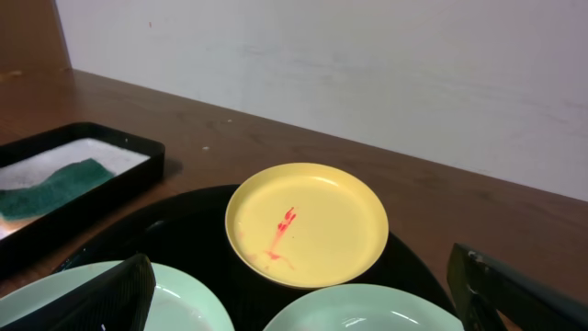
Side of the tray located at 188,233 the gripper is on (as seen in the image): right
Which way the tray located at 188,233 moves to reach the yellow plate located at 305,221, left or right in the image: right.
